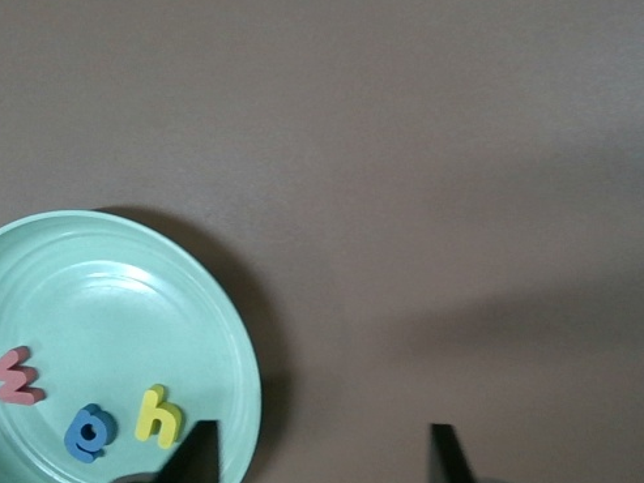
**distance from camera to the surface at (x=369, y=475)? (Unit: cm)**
The camera sees the surface at (x=369, y=475) at a depth of 29.1 cm.

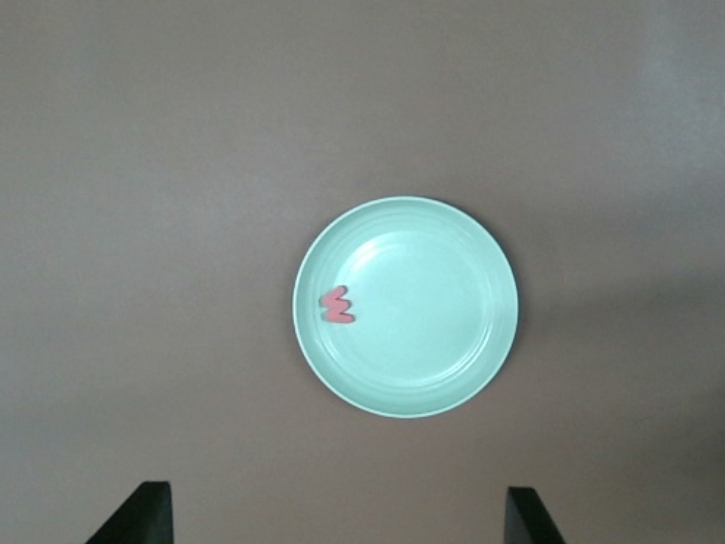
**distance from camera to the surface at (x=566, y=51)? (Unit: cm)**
The camera sees the surface at (x=566, y=51) at a depth of 49.1 cm.

